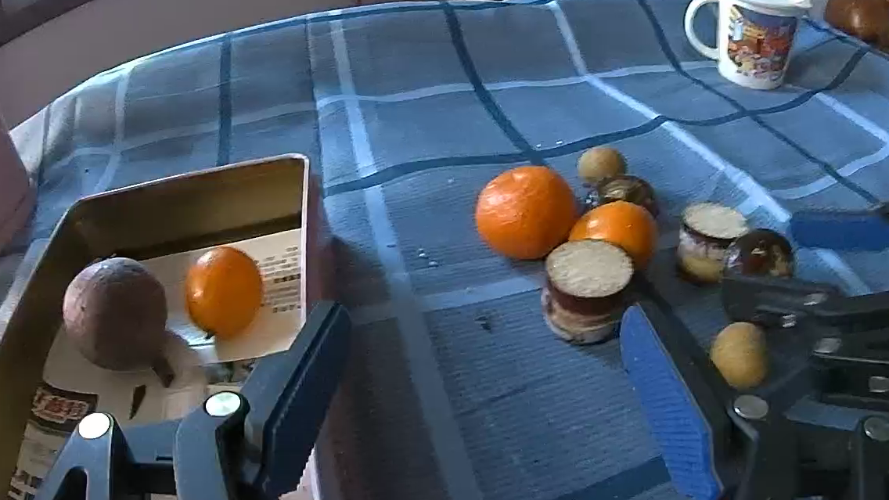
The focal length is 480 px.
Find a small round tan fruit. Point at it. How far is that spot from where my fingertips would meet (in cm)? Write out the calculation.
Where the fingertips would meet: pixel (481, 307), depth: about 13.1 cm
Small round tan fruit: pixel (597, 163), depth: about 26.3 cm
Forward = object depth - fingertip depth = 26.3 - 13.1 = 13.2 cm
Right of the fingertips: about 6.4 cm
Down from the fingertips: about -4.5 cm
Straight-line distance = sqrt(forward^2 + right^2 + down^2) = sqrt(13.2^2 + 6.4^2 + (-4.5)^2) = 15.3 cm
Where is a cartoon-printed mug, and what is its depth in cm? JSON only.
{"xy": [758, 11], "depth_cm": 35.8}
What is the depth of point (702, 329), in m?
0.184
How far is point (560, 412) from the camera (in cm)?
15.6
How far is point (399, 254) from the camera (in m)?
0.227
